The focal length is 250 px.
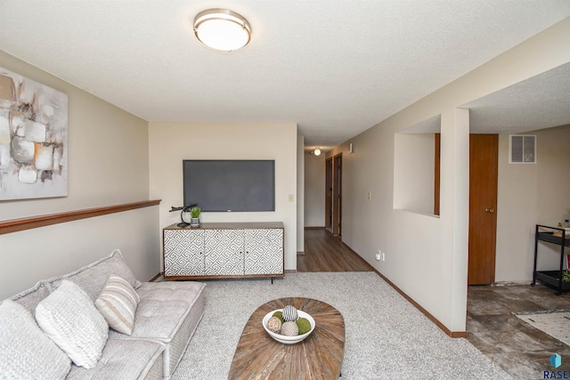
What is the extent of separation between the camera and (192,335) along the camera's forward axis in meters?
2.21

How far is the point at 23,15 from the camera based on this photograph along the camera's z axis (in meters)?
1.33

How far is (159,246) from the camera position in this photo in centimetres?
372

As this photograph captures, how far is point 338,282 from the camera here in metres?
3.43

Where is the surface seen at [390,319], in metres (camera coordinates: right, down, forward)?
(1.06, 1.30, 2.52)

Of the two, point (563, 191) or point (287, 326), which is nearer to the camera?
point (287, 326)

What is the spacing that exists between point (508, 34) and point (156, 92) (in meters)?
2.79

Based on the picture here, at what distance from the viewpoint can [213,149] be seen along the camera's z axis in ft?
12.2

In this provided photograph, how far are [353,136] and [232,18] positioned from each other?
151 inches

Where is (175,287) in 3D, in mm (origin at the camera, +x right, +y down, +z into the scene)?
(-1036, 922, 2352)

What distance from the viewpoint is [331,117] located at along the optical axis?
3387 millimetres

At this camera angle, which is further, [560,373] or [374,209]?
[374,209]

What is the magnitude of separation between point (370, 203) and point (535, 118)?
2.13 m

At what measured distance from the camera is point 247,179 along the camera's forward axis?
3.71 metres

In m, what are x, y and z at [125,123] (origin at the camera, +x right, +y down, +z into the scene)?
(-1.97, -0.82, 3.07)

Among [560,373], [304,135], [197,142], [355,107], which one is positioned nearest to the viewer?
[560,373]

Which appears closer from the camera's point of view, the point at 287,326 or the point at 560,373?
the point at 287,326

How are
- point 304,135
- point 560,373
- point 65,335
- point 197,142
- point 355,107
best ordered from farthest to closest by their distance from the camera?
point 304,135 > point 197,142 > point 355,107 > point 560,373 > point 65,335

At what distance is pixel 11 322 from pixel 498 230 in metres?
4.70

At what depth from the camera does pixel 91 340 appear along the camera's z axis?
1.39 metres

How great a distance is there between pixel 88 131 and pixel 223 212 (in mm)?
1877

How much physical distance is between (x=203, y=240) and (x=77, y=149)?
166 cm

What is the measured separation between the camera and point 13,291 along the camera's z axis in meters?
1.65
